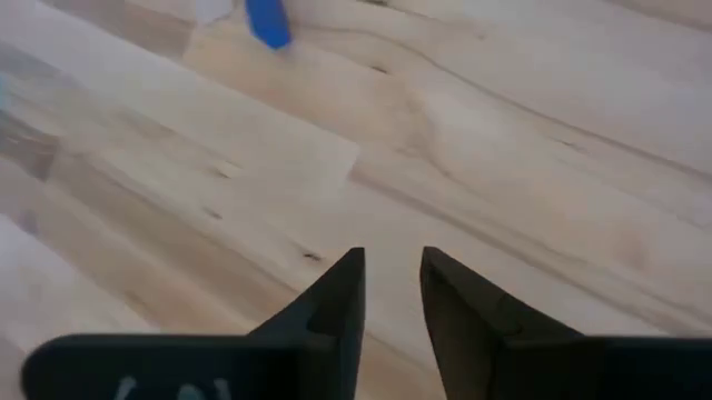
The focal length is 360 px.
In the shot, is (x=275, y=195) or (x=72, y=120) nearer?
(x=275, y=195)

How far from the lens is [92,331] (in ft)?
0.90

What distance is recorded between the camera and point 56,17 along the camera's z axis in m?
0.29

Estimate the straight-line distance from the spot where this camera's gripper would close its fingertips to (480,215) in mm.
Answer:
99

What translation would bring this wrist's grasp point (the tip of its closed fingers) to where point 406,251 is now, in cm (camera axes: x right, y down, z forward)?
(1.5, 0.9, 9.5)

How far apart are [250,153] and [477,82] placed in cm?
14.4

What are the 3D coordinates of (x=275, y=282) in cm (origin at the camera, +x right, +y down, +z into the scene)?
(-5.4, 5.0, 22.8)

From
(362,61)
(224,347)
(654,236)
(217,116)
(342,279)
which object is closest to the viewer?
(224,347)

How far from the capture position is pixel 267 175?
0.23 meters

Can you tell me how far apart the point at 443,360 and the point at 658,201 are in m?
0.15

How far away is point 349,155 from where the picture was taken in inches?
8.51

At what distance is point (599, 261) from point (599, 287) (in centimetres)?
1.2

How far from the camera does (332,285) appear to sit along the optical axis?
0.260 ft

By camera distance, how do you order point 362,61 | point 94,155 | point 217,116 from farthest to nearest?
point 94,155 > point 217,116 > point 362,61

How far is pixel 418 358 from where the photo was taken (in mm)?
200

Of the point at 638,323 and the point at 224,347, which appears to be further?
the point at 638,323

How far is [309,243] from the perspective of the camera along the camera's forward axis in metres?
0.22

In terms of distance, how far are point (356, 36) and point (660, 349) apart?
0.710 ft

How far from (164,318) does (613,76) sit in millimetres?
308

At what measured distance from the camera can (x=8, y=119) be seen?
30.9 cm

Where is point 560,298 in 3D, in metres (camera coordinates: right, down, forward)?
(0.099, 0.048, 0.180)

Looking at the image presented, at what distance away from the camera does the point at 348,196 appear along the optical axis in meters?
0.21

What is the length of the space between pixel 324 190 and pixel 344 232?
0.03m

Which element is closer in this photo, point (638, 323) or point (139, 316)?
point (638, 323)

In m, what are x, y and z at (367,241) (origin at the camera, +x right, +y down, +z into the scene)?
(0.003, 0.023, 0.211)

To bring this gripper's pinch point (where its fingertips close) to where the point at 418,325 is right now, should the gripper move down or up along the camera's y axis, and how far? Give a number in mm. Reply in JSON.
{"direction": "down", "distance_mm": 49}

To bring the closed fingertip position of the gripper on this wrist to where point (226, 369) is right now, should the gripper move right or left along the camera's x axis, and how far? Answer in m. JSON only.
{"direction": "left", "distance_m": 0.024}
